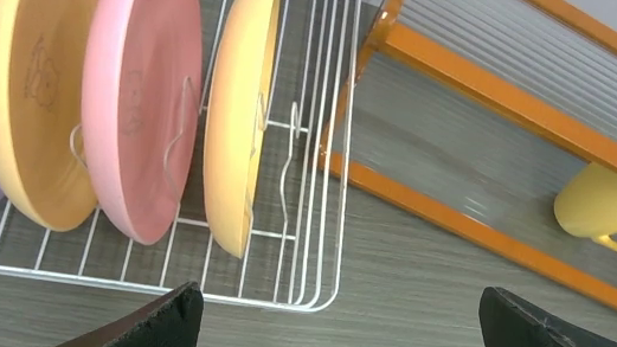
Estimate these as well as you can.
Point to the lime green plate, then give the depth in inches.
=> Lime green plate not visible.
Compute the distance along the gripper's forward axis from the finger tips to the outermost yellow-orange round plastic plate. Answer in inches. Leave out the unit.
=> 7.0
